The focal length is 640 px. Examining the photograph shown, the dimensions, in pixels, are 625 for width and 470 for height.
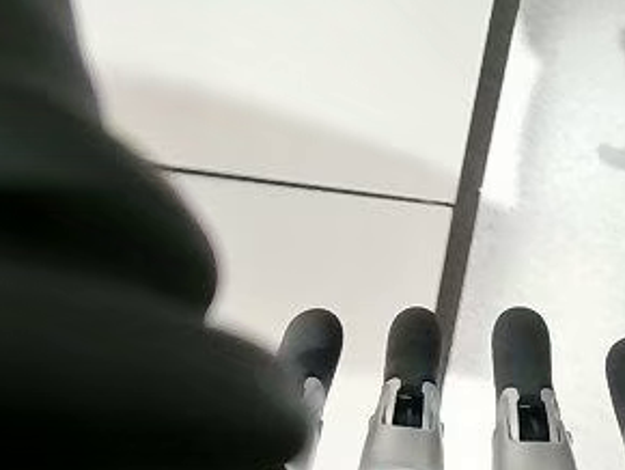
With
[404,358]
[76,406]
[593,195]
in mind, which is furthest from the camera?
[593,195]

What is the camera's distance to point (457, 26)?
18.30 inches

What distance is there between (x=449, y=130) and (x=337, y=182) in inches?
5.18

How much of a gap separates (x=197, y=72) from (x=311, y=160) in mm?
86

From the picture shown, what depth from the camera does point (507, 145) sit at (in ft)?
1.769

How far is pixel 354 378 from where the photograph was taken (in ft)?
1.429

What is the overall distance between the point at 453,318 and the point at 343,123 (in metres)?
0.236

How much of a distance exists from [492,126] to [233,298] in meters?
0.300

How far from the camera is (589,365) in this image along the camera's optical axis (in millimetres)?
493

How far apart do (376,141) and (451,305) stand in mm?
190

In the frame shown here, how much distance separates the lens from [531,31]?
0.529 meters

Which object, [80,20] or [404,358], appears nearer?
[404,358]

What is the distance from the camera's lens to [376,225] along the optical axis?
427 millimetres

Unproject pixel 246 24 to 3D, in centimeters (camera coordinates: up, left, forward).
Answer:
(9.7, 2.9, 32.4)

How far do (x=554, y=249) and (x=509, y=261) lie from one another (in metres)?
0.040

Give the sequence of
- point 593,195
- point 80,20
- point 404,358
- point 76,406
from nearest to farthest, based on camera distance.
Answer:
point 76,406 < point 404,358 < point 80,20 < point 593,195

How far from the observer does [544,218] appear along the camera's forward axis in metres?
0.520

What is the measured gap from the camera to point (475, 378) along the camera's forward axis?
552 millimetres

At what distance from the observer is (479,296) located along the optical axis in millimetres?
550

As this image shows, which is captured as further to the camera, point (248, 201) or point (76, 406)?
point (248, 201)

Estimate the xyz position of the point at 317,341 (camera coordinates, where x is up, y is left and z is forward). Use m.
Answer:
(-0.021, -0.001, 0.126)

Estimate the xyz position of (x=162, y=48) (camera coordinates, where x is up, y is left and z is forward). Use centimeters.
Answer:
(7.7, 6.1, 29.3)
